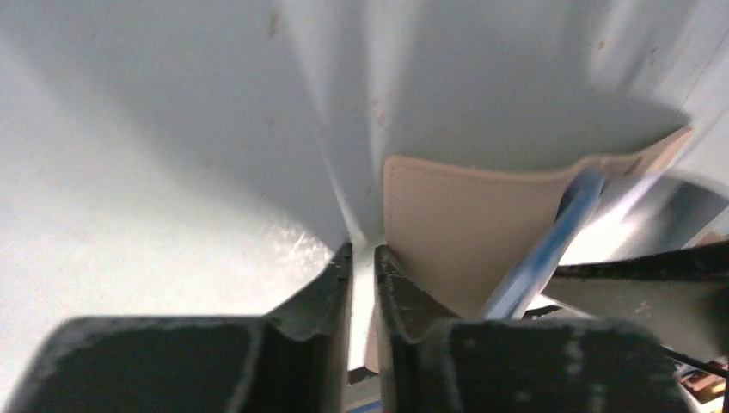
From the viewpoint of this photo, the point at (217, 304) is 14.9 cm away.
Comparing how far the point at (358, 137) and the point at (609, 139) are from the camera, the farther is the point at (609, 139).
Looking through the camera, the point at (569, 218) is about 12.0 cm away.
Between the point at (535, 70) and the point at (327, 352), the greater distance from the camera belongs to the point at (535, 70).
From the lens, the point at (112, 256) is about 11.5 cm away.
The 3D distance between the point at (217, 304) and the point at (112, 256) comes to 4.5 cm.
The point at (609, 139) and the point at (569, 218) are 5.6 cm apart.
